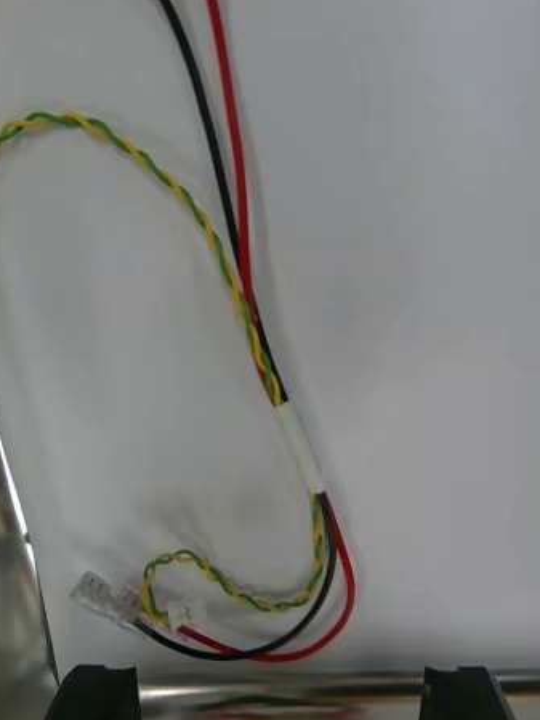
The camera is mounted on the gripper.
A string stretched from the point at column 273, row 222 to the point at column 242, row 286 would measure 15 mm.
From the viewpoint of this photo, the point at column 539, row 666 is 161 mm away.
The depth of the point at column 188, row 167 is 130 mm.
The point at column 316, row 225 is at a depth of 132 mm.
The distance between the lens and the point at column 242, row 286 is 136 mm.
